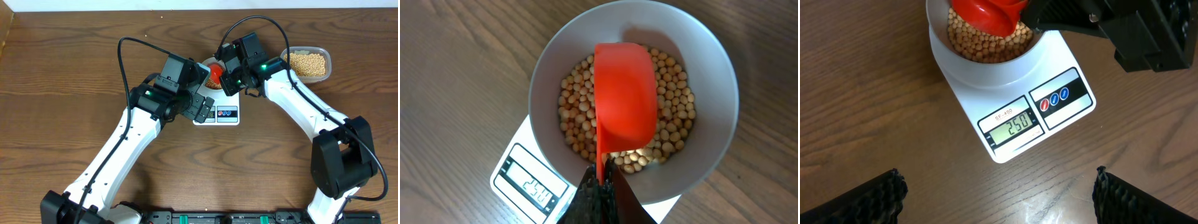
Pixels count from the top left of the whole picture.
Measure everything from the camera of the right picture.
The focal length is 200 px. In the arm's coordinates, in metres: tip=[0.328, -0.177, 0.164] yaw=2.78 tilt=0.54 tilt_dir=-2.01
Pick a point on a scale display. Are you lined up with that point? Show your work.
Scale display: at (1016, 127)
Spot straight below the gripper: (993, 150)
Error right in the image ~ 0.029 m
Error up in the image ~ 0.029 m
Image right, in the arm's axes = (cos(yaw), sin(yaw)) = (cos(2.78), sin(2.78)) = (-0.935, 0.354)
Image up, in the arm's axes = (-sin(yaw), cos(yaw)) = (-0.354, -0.935)
Move = error right * image right + error up * image up = 0.029 * (-0.935, 0.354) + 0.029 * (-0.354, -0.935) = (-0.037, -0.017) m
Goal = tip + move = (0.328, -0.177) + (-0.037, -0.017) = (0.291, -0.194) m
Distance to move = sqrt((-0.037)**2 + (-0.017)**2) = 0.041 m
Lined up (within 0.02 m)? 0.041 >= 0.02, so no
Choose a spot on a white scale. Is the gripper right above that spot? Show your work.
White scale: at (1011, 99)
Spot straight below the gripper: (993, 150)
Error right in the image ~ 0.021 m
Error up in the image ~ 0.063 m
Image right, in the arm's axes = (cos(yaw), sin(yaw)) = (cos(2.78), sin(2.78)) = (-0.935, 0.354)
Image up, in the arm's axes = (-sin(yaw), cos(yaw)) = (-0.354, -0.935)
Move = error right * image right + error up * image up = 0.021 * (-0.935, 0.354) + 0.063 * (-0.354, -0.935) = (-0.042, -0.051) m
Goal = tip + move = (0.328, -0.177) + (-0.042, -0.051) = (0.286, -0.228) m
Distance to move = sqrt((-0.042)**2 + (-0.051)**2) = 0.066 m
Lined up (within 0.02 m)? 0.066 >= 0.02, so no
